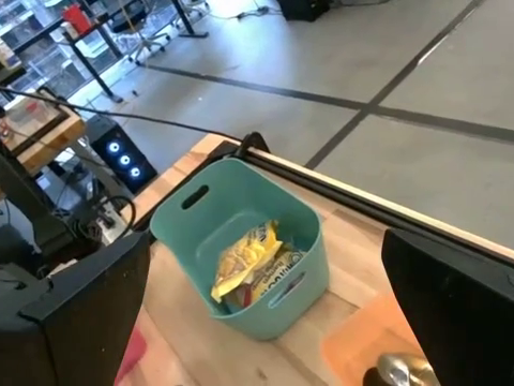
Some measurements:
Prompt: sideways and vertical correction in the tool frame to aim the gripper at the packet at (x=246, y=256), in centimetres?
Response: left: 0.4 cm, down: 20.0 cm

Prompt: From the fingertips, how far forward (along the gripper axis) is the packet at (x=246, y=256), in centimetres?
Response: 32.7 cm

